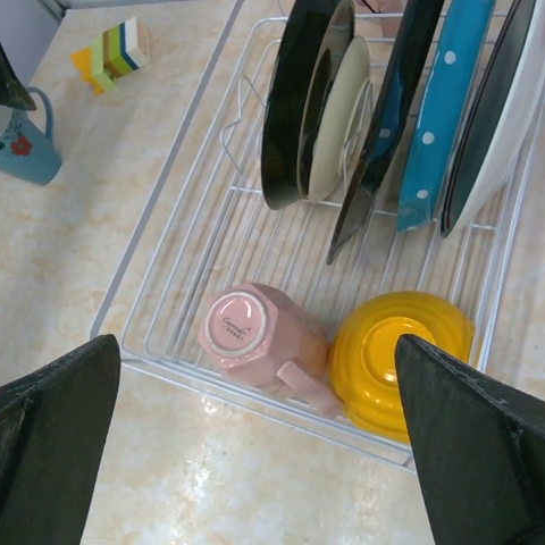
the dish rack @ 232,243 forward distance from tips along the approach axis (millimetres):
294
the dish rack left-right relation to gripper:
left
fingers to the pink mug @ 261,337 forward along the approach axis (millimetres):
105
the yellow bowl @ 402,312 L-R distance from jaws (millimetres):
right 106
